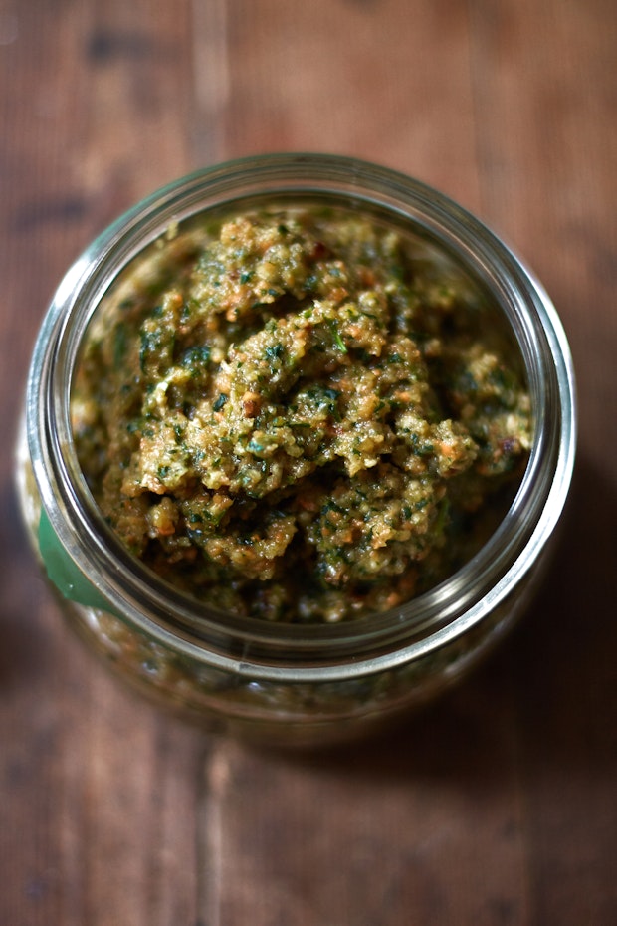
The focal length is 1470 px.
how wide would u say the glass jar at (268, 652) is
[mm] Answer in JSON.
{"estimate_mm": 102}
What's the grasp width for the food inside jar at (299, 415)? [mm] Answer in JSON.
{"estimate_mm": 86}
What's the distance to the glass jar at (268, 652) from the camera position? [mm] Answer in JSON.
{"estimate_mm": 269}
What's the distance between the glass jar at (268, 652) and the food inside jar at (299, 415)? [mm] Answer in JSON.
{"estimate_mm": 44}
